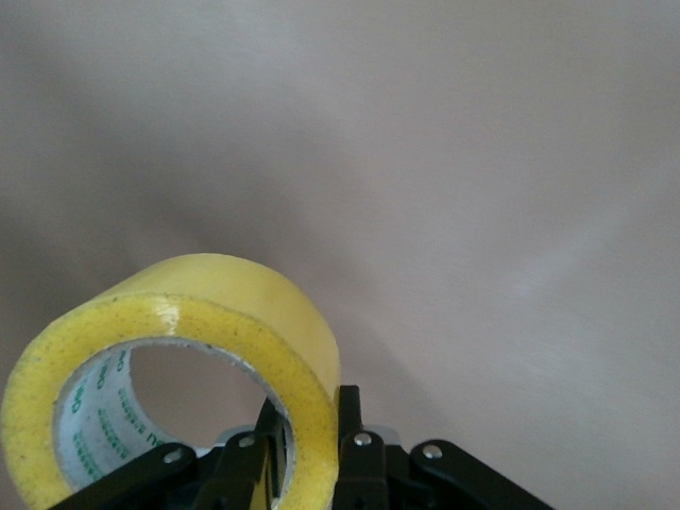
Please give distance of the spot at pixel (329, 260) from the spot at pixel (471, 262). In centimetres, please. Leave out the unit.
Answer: 9.5
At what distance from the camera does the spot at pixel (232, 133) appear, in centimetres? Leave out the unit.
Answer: 28.0
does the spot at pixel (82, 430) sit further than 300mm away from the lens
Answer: Nope.
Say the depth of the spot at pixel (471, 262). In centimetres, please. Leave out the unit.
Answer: 27.5
